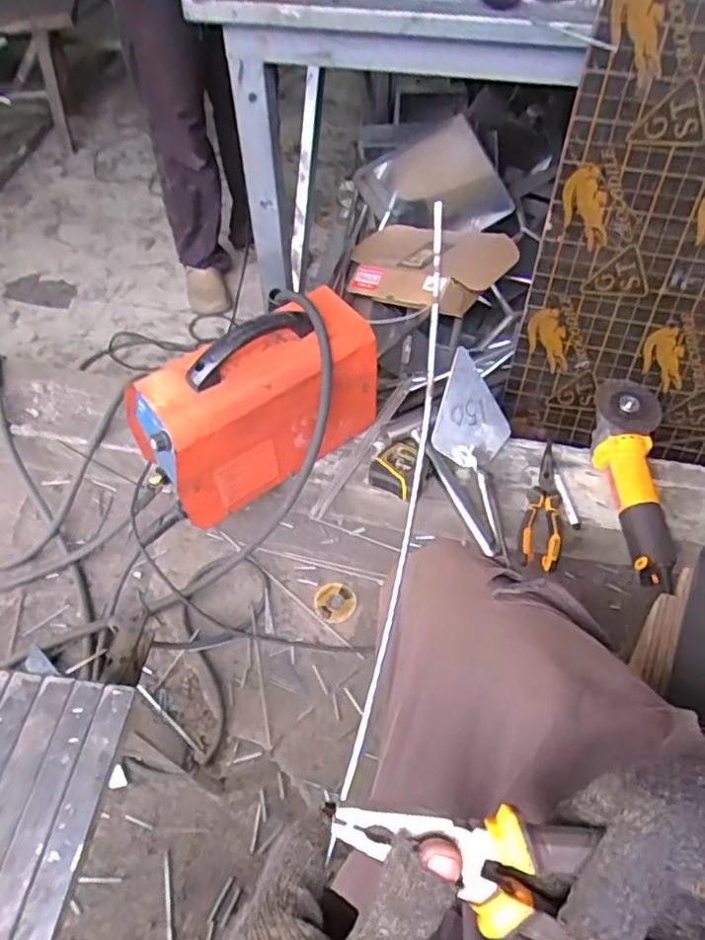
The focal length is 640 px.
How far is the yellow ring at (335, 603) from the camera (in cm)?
95.9
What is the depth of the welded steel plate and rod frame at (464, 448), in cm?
96.1
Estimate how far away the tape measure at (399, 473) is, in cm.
94.5
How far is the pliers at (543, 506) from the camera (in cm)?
92.7
